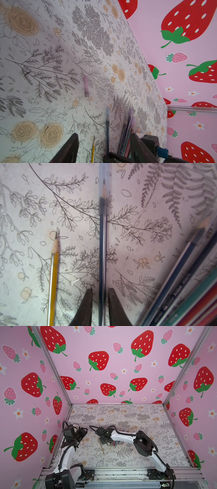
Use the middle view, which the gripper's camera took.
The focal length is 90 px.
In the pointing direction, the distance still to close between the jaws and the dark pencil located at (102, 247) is 18 millimetres.
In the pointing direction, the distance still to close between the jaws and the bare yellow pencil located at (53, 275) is 7 millimetres.
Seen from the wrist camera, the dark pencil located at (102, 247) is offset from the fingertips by 2 millimetres to the right.
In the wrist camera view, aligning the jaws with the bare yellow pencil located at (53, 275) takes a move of 48 millimetres to the left and 18 millimetres up.
